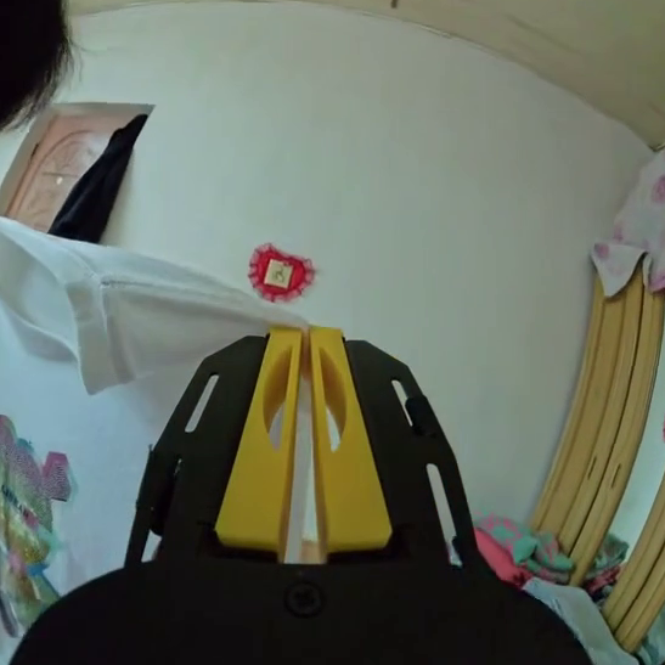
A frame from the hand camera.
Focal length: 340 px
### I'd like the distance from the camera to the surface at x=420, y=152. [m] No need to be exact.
about 1.8 meters

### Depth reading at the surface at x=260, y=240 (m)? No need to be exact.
about 1.8 meters

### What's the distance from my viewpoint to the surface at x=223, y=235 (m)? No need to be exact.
about 1.8 meters

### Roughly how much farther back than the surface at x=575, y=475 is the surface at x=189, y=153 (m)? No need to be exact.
about 0.3 meters

